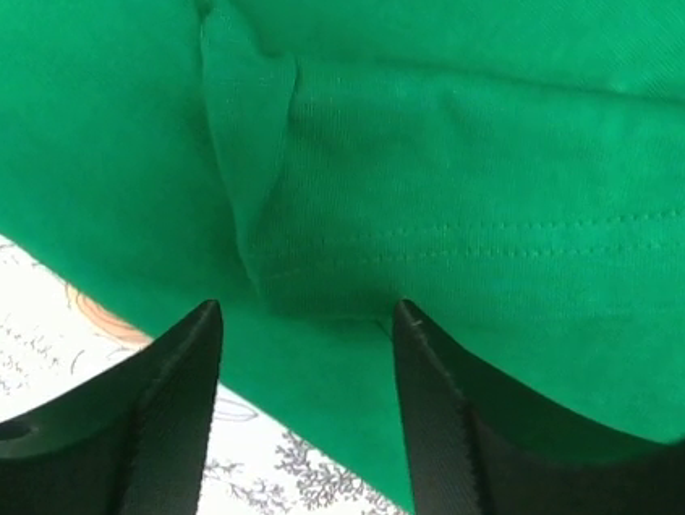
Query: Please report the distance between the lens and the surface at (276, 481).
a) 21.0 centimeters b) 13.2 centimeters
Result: a) 21.0 centimeters
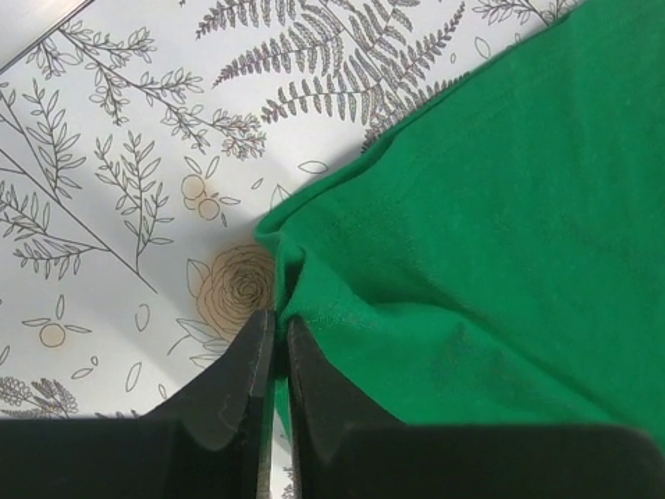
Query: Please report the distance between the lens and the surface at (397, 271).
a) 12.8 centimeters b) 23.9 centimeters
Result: b) 23.9 centimeters
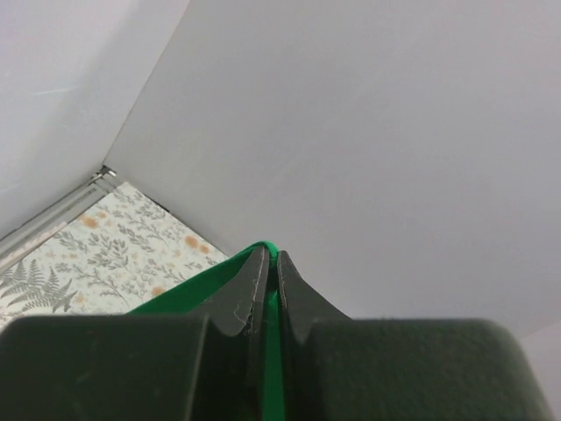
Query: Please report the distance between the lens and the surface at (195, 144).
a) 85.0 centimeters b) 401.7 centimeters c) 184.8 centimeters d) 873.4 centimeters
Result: a) 85.0 centimeters
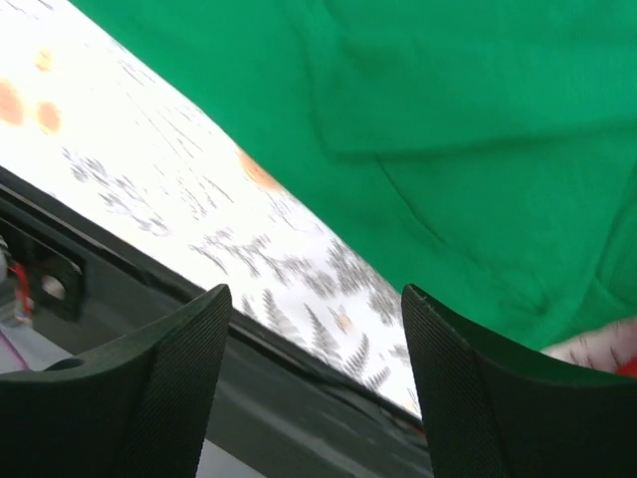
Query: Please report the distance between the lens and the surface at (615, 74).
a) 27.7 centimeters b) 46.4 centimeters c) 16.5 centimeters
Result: c) 16.5 centimeters
